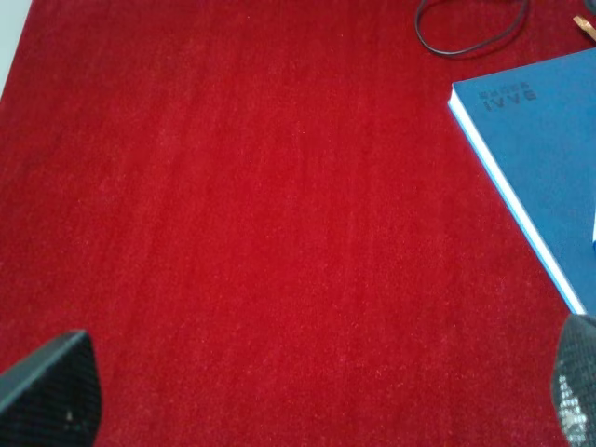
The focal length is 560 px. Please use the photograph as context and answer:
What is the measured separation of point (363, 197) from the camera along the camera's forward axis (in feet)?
1.33

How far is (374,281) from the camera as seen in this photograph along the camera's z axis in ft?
1.23

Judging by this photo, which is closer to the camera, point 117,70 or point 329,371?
point 329,371

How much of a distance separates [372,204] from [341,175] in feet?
0.11

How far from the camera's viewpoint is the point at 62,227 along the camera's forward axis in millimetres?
406

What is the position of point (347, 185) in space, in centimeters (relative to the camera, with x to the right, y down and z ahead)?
(3.7, -2.6, 41.3)

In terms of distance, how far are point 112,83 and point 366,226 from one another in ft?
0.81

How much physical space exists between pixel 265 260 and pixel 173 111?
0.15 meters

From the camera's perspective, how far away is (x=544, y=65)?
43.5cm

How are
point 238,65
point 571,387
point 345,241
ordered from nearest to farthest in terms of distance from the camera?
point 571,387 < point 345,241 < point 238,65

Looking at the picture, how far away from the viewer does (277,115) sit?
0.45 meters

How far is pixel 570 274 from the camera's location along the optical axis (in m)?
0.35

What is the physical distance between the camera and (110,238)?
0.40 m

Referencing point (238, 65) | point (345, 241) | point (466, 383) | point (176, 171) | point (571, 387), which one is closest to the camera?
point (571, 387)

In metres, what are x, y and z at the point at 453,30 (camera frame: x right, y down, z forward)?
(0.133, -0.162, 0.485)

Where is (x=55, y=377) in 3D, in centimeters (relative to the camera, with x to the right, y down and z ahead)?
(-4.1, 2.7, 9.8)

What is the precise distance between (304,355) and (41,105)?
299 mm

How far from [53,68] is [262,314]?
11.40 inches

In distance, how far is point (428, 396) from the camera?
336 millimetres

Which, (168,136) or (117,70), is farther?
(117,70)

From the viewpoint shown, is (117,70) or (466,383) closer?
(466,383)

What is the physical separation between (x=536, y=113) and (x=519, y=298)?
0.463 ft

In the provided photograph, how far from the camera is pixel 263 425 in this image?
0.33m
